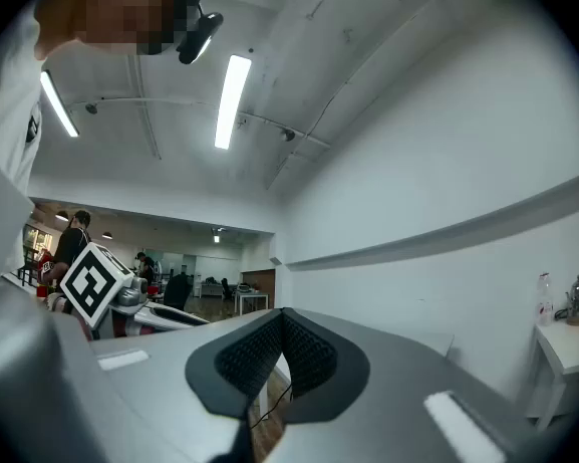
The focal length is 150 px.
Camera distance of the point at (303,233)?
Roughly 2.52 m
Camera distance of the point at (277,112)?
Roughly 1.74 m
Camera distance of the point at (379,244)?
Roughly 1.25 m
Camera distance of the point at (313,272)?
Roughly 2.37 m
